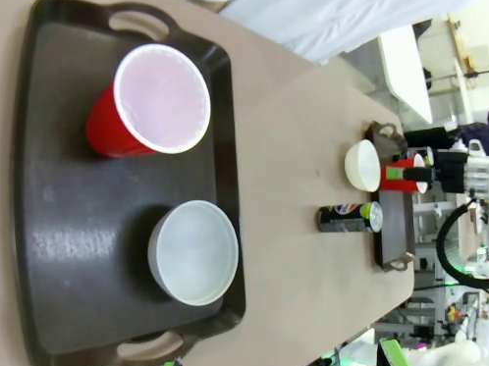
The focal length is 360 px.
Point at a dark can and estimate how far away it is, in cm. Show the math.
Position in the image: (341, 218)
Edges: (317, 217), (382, 217)
Size in the image = 382 − 317 = 65 px
Actual size ≈ 12.2 cm
Distance from the camera = focal length × actual size / size in the image = 360 × 12.2 / 65 = 67.6 cm
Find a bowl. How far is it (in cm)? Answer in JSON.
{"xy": [192, 244], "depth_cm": 43.2}
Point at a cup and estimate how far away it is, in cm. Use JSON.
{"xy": [153, 110], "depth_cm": 35.2}
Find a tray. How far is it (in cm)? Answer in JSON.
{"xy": [87, 210], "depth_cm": 34.6}
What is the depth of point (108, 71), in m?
0.36
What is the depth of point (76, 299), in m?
0.33
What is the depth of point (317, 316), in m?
0.69
